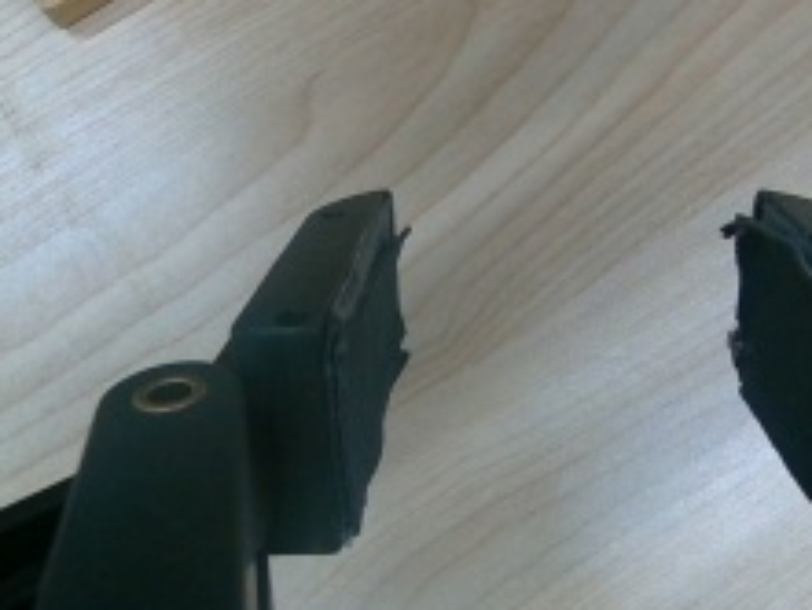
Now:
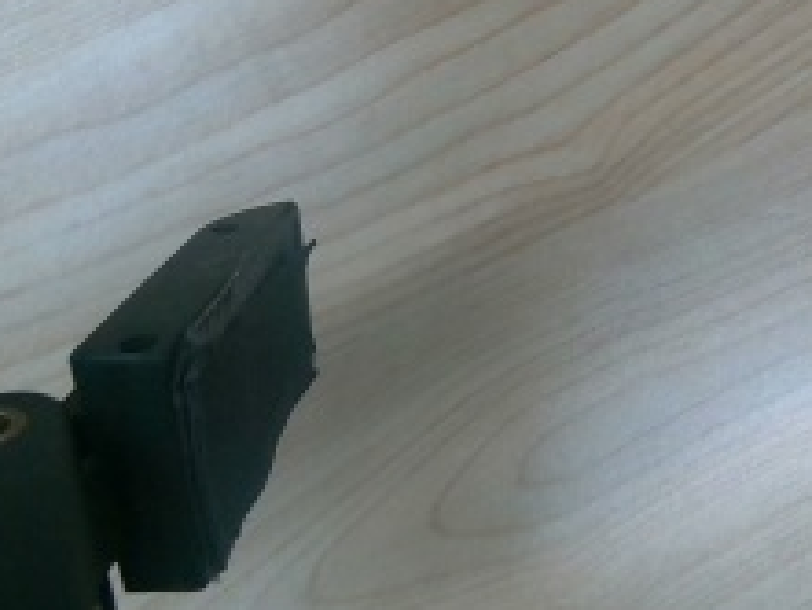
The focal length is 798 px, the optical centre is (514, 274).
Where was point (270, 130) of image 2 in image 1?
[147, 339]
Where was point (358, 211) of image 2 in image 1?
hidden
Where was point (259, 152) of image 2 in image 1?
[139, 361]
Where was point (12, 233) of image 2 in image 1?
out of view
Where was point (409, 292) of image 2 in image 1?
hidden
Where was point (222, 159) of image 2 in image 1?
[108, 372]
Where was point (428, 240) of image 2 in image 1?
hidden
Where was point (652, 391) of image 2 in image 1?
[516, 534]
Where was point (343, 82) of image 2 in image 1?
[207, 287]
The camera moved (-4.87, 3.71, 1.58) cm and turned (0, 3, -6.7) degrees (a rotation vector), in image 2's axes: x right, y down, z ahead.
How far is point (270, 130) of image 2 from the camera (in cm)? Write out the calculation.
In image 1: (147, 339)
Lens distortion: small
With the camera's turn undone = (147, 339) rotated by (0, -3, 6.7) degrees = (90, 294)
Disparity in x = 90 - 270 = -180 px
Pixels from centre = 90 - 514 = -424 px
Depth = (focal length · move right - pixels from centre · move ahead) / disparity = (798 · (-4.87) - (-424) · 1.58) / (-180) = (-3886.26 - (-669.92)) / (-180) = -3216.34 / (-180) = 17.9 cm
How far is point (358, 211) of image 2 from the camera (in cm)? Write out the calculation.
In image 1: hidden, so can't triangulate
Estimated depth ≈ 17.8 cm
